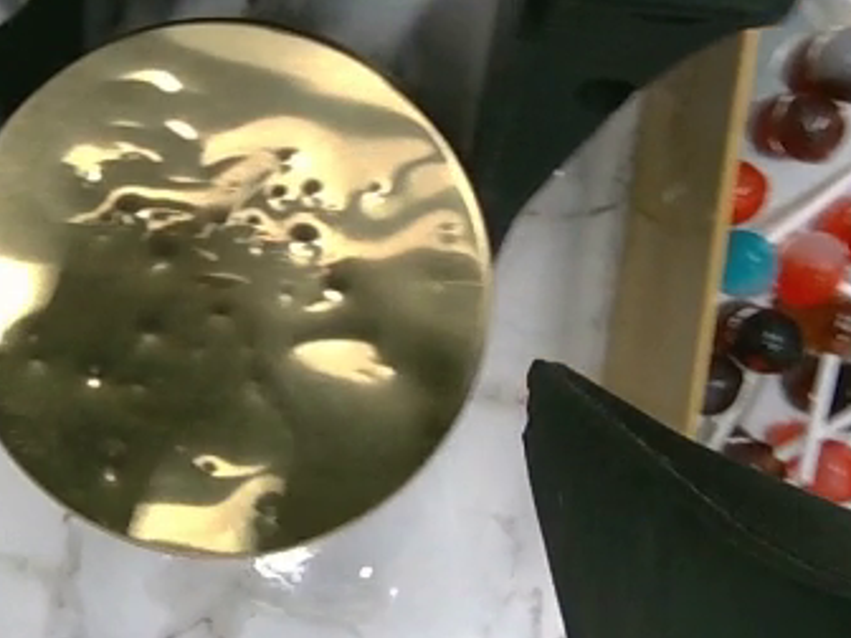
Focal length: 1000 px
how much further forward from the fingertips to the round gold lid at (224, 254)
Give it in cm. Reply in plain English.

The axial distance from the jaws to the round gold lid at (224, 254) is 1.5 cm.

